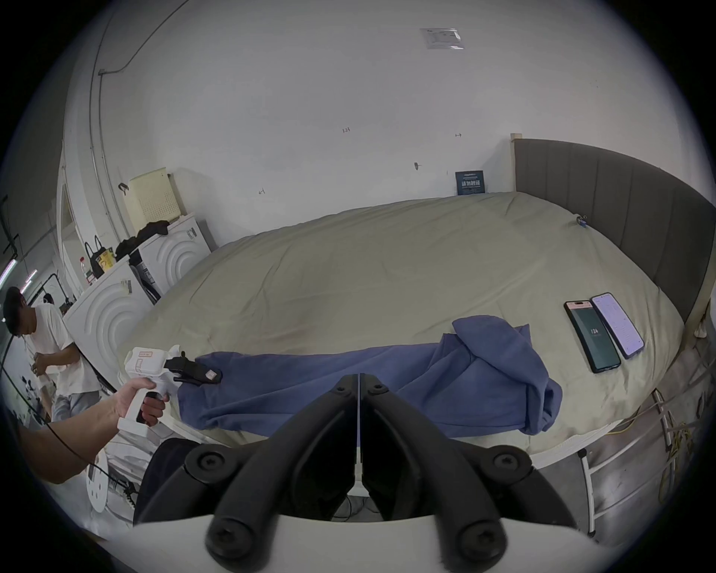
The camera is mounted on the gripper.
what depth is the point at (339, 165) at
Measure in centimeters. 109 cm
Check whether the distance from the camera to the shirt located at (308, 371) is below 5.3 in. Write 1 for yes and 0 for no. 0
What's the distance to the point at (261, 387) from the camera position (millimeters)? 321 mm
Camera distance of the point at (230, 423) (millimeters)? 259 mm
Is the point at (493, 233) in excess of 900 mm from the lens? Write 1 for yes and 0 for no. 0
